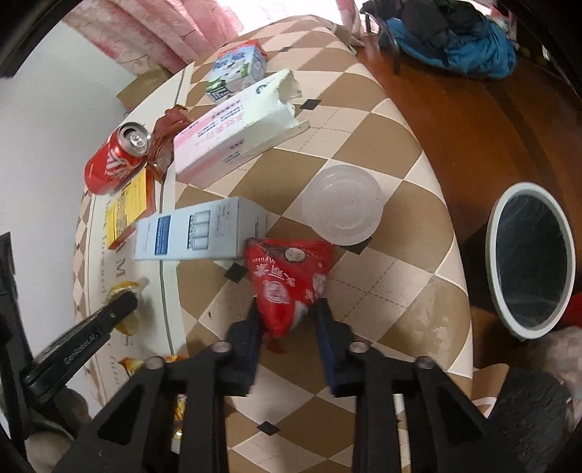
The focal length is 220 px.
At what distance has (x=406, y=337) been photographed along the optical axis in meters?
0.103

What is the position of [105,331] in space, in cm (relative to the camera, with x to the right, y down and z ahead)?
(-14.7, 6.7, 12.5)

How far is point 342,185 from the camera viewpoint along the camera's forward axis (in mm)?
129

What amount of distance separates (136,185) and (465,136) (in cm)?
80.7

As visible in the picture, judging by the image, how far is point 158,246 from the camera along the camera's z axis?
0.134 meters

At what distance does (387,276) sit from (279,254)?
0.059 meters

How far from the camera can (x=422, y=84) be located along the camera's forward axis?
0.537 m

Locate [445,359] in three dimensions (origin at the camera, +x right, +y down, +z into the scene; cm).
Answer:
(8.7, 6.3, 9.1)

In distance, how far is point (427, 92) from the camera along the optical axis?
1.733 ft

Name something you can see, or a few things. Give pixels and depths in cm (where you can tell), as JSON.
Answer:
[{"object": "white-rimmed bin", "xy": [530, 259]}, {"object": "clear plastic cup", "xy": [342, 204]}, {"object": "red snack wrapper", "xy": [286, 284], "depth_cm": 10.0}, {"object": "peel", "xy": [126, 287], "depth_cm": 16.0}]

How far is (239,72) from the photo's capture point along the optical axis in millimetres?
149

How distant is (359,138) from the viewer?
0.430 ft

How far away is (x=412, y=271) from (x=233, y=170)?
5.55 inches

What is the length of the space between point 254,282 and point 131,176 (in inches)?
9.97

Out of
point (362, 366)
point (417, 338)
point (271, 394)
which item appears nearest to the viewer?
point (362, 366)

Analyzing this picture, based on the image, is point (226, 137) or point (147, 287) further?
point (147, 287)

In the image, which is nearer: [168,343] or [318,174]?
[318,174]

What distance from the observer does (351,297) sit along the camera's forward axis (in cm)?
11.7
